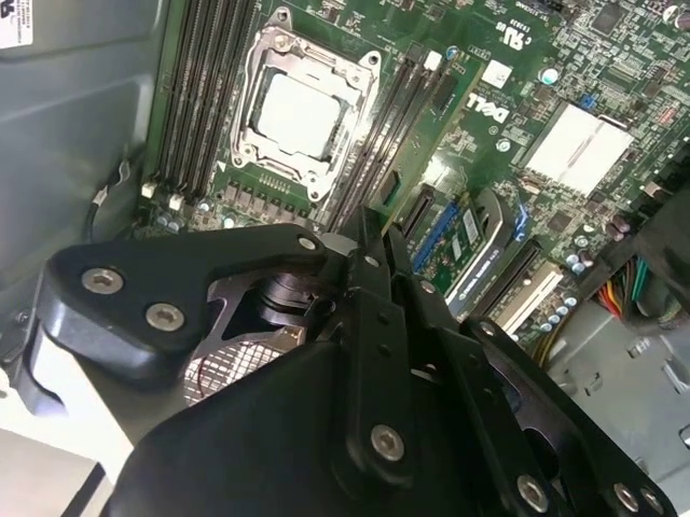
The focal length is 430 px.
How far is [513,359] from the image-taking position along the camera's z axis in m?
0.113

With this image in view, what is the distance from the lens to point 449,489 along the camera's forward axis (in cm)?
6.9

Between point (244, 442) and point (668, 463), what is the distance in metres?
0.240

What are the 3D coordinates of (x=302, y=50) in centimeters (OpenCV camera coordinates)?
(-2.3, -11.6, 24.0)

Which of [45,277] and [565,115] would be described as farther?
[565,115]

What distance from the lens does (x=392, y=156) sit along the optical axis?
268 millimetres

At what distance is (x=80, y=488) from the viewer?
1.330m

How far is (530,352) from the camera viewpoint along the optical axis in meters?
0.332

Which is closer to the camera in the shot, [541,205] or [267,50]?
[267,50]

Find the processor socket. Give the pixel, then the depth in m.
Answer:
[297,108], 0.256 m

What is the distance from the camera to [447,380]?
92 mm

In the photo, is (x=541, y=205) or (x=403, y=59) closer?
(x=403, y=59)

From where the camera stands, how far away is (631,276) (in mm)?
258

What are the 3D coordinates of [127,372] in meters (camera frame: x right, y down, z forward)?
(-0.035, 0.019, 0.070)

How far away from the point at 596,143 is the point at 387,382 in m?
0.229

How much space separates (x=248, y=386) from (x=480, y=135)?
23.0 centimetres

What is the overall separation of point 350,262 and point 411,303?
0.022 meters

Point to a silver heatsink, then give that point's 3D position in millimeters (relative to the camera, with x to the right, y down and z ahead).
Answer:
[571, 145], at (130, -62, 242)

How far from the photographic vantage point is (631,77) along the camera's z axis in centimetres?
23.0
